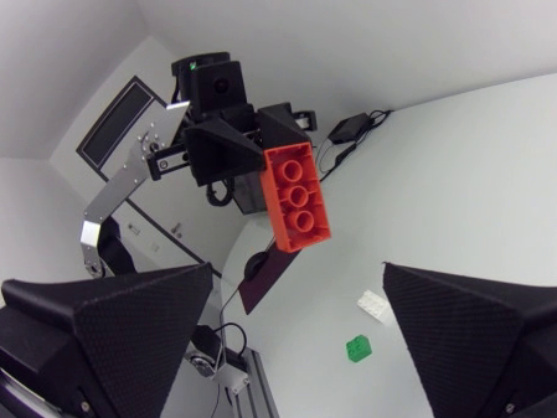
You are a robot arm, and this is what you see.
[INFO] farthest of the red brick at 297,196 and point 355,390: Point 355,390
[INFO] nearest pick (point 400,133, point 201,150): Point 201,150
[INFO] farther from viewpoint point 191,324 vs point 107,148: Point 107,148
